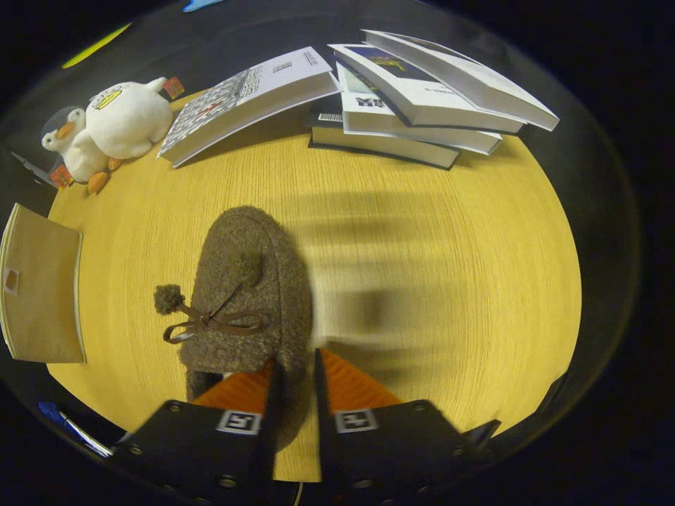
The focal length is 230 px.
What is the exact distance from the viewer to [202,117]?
198 mm

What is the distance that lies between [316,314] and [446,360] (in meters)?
0.137

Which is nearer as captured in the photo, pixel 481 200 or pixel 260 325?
pixel 260 325

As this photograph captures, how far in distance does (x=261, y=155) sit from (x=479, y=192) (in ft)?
0.851

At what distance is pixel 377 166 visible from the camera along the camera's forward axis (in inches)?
9.09

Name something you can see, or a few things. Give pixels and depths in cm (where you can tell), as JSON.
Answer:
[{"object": "flat beige board", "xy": [42, 288]}, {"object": "yellow wooden worktop", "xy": [441, 282], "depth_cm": 19.9}, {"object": "white plush duck", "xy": [114, 126]}]

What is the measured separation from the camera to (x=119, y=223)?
223 mm

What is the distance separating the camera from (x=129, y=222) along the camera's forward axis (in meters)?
0.222

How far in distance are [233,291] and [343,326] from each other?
0.332 feet

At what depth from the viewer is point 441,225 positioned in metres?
0.213

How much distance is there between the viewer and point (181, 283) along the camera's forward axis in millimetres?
200

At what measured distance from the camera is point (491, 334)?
0.604 ft

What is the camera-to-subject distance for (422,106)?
133mm

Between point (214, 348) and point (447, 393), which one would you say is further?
point (447, 393)

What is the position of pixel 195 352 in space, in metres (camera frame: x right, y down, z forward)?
(-0.088, 0.073, 0.113)

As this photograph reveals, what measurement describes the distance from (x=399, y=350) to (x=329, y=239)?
13.1cm

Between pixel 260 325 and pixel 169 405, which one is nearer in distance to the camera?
pixel 169 405

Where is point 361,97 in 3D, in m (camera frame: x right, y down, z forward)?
(0.031, -0.173, 0.175)
